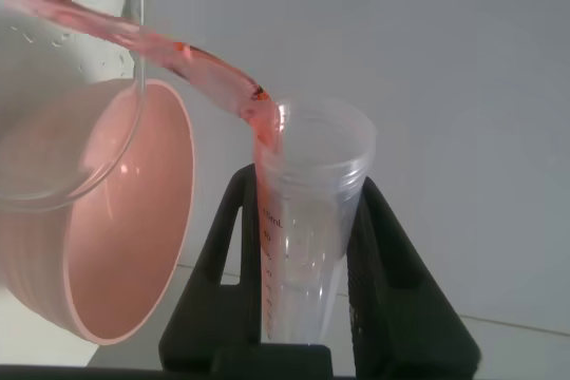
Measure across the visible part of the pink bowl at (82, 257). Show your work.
Physical size ≈ 13.9 cm
Edge pixels: (21, 300), (193, 165)
Size in pixels = √((193 - 21)² + (300 - 165)²) = 219 px
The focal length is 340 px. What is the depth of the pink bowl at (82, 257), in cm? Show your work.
Distance = focal length · physical size / size in pixels = 340 · 13.9 / 219 = 21.6 cm
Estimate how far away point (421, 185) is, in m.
0.310
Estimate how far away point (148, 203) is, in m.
0.259
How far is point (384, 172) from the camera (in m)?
0.309
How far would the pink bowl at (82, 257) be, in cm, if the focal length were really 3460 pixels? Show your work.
Distance = focal length · physical size / size in pixels = 3460 · 13.9 / 219 = 219.6 cm
